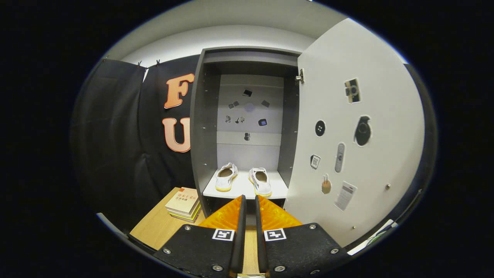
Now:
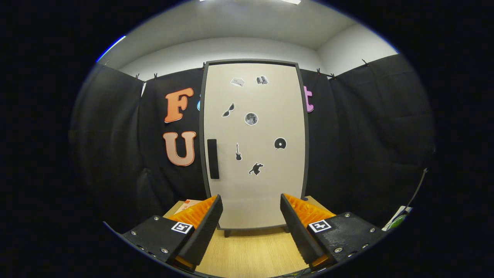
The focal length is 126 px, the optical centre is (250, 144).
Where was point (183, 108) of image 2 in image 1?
[183, 94]
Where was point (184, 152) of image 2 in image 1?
[182, 138]
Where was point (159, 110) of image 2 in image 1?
[160, 95]
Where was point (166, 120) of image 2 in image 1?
[165, 106]
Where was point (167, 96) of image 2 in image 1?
[168, 82]
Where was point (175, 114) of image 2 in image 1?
[175, 100]
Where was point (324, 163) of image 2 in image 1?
hidden
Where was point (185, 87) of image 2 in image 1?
[187, 73]
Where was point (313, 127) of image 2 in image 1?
hidden
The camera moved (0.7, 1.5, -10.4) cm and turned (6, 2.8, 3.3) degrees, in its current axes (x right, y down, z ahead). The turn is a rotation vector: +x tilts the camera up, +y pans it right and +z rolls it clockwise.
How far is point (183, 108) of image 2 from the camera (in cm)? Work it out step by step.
Match in image 1: (183, 94)
Lens distortion: too large to triangulate
Estimated depth ≈ 86.6 cm
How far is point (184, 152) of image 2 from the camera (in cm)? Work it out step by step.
Match in image 1: (182, 138)
Lens distortion: too large to triangulate
Estimated depth ≈ 88.6 cm
